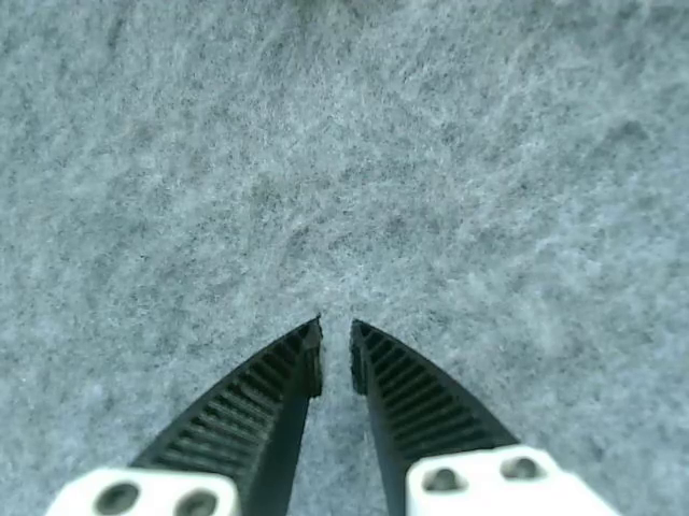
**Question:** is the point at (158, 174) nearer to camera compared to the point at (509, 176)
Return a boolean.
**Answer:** false

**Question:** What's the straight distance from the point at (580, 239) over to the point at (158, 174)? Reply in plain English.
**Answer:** Straight line: 12.5 cm.

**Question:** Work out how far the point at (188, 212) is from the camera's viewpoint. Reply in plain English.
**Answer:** Depth: 15.2 cm.

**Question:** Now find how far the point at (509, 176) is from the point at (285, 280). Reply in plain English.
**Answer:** 6.8 cm or so.

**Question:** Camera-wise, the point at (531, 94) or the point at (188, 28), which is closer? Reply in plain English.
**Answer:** the point at (531, 94)

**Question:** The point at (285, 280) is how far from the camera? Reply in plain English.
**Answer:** Around 14.2 cm.

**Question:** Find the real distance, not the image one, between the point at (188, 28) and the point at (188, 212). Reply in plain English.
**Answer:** Close to 5.9 cm.

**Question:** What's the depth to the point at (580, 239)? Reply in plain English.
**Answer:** Approximately 12.1 cm.

